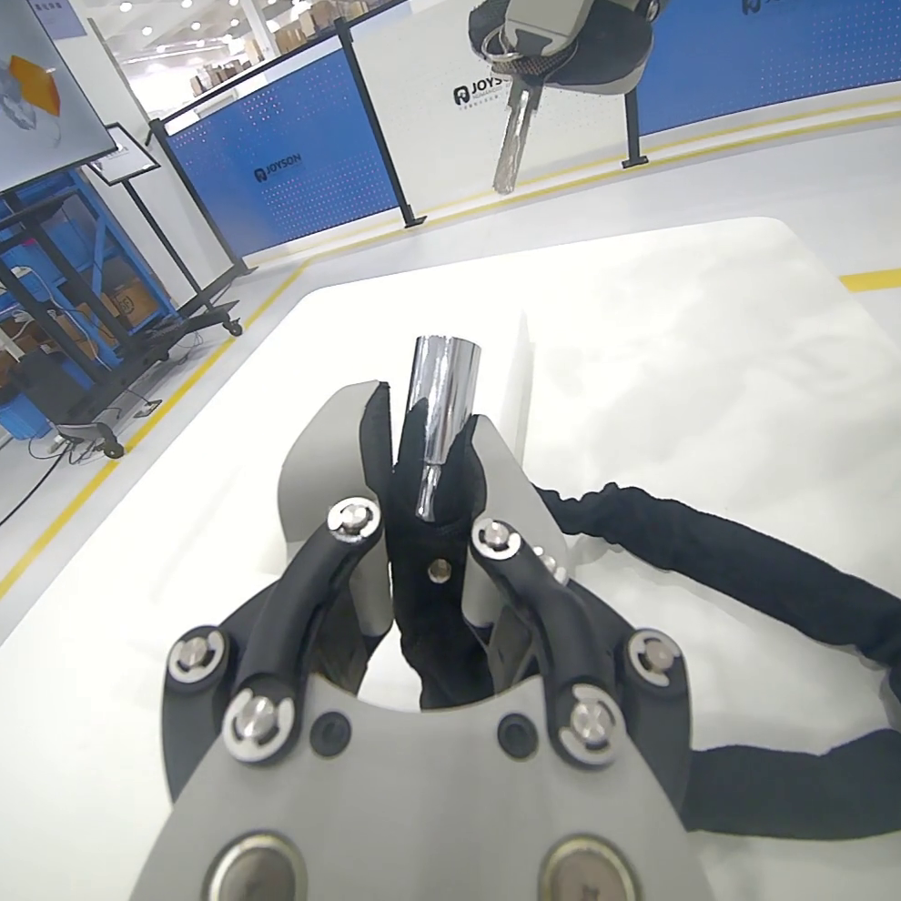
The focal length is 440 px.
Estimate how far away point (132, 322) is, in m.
2.760
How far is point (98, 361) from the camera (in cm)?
239.2
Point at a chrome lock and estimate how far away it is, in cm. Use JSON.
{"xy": [445, 396], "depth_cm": 11.5}
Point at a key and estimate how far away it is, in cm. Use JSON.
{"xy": [514, 135], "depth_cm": 15.0}
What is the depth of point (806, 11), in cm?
178.8
